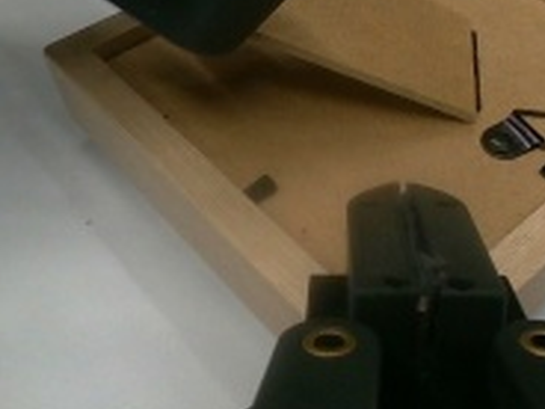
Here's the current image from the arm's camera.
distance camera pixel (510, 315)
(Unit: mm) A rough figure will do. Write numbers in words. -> seventy-seven millimetres
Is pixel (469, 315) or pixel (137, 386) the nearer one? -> pixel (469, 315)
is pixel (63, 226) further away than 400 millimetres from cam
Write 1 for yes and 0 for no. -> 0
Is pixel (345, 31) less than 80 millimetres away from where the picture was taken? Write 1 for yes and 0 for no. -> 0
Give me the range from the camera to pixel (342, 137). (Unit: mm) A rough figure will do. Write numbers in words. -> one hundred forty-one millimetres
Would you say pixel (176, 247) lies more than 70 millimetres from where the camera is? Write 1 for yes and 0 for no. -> 1
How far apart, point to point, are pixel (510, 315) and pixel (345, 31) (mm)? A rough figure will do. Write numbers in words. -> seventy-six millimetres
